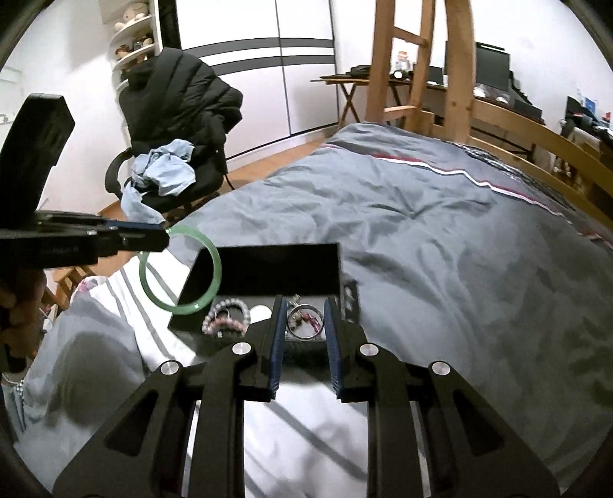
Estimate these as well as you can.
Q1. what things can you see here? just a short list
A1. bed, black box, bracelets, green ring, office chair, jacket, grippers, wardrobe

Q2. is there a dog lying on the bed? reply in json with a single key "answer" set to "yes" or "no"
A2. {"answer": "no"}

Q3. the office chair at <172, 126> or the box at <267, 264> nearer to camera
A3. the box

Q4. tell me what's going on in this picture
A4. a gripper on the left holds a green ring by an open black box of jewelry on a bed, with another gripper's jaws in front and a chair piled with clothes behind.

